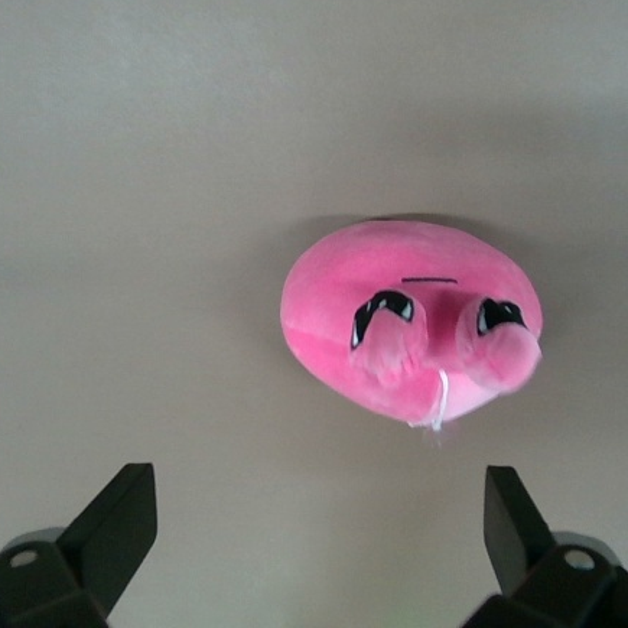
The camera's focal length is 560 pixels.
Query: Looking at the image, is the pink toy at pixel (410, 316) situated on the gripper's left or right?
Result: right
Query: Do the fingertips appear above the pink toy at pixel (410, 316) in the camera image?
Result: no
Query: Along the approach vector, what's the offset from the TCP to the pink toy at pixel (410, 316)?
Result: approx. 141 mm
